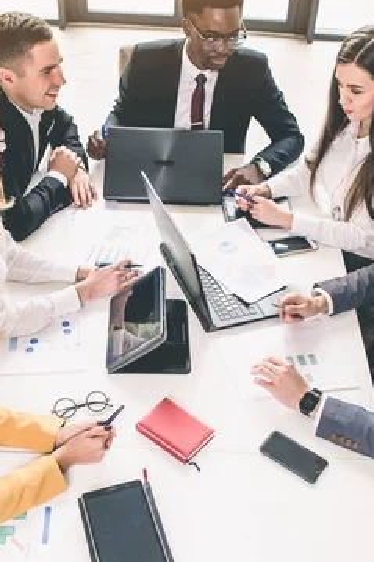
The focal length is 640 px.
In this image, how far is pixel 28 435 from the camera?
4.70 ft

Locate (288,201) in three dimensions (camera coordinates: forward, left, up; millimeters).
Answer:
(2438, -382, 296)

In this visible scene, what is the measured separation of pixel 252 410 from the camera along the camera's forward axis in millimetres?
1565

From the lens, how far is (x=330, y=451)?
1478 mm

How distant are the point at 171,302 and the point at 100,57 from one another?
3893 millimetres

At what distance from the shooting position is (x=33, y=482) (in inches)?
51.2

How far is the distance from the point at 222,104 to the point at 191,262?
1365 mm

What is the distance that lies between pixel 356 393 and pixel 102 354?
0.67 m

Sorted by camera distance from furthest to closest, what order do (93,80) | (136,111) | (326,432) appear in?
(93,80), (136,111), (326,432)

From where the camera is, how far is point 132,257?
2066mm

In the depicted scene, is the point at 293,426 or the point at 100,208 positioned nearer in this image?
the point at 293,426

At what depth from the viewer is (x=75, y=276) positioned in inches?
77.0

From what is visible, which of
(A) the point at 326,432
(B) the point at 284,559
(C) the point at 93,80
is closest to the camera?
(B) the point at 284,559

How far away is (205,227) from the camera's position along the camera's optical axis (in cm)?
223

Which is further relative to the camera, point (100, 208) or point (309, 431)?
point (100, 208)

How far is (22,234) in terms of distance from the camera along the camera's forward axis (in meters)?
2.14

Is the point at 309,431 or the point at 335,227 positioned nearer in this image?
the point at 309,431

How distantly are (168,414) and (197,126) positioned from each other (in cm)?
161

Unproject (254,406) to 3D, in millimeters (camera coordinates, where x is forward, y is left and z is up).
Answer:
(1577, -168, -312)

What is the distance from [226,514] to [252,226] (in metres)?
1.16

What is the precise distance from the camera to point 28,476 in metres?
1.31

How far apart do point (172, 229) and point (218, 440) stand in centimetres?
53

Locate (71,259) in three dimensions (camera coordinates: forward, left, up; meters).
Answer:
(2.08, 0.37, 0.07)
